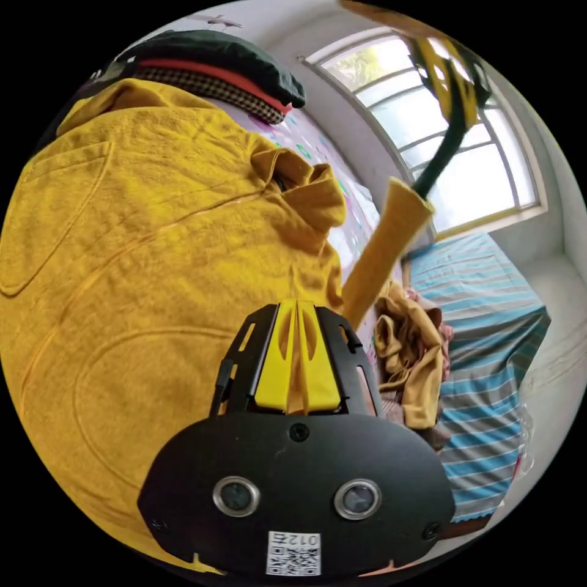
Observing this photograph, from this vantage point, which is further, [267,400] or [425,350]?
[425,350]

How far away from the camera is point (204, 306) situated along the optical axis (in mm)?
184

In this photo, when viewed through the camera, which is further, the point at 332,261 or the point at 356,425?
the point at 332,261

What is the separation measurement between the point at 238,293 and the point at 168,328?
98mm

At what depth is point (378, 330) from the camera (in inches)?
22.55

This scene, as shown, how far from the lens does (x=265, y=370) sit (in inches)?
2.76

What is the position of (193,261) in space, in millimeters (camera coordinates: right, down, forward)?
(-122, -44, 185)

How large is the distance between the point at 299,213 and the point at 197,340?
0.296 metres

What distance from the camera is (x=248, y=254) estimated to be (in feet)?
0.803

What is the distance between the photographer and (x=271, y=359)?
2.95 inches

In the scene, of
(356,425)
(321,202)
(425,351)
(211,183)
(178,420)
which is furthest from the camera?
(425,351)

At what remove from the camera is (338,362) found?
0.073 metres

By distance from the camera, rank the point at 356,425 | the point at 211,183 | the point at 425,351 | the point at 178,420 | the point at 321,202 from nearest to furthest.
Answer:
the point at 356,425, the point at 178,420, the point at 211,183, the point at 321,202, the point at 425,351

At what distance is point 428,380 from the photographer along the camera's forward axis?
16.93 inches

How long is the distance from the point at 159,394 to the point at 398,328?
2.467ft

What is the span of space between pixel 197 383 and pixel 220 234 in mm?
194

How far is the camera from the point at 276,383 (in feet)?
0.213

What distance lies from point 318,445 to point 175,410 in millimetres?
183

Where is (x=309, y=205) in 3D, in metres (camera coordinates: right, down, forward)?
(0.033, -0.197, 0.333)

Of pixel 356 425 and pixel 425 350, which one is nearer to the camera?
pixel 356 425

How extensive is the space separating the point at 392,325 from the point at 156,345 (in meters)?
0.682

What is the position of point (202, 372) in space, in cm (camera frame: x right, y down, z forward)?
(-10.4, 8.5, 16.8)

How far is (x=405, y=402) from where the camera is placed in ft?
1.402
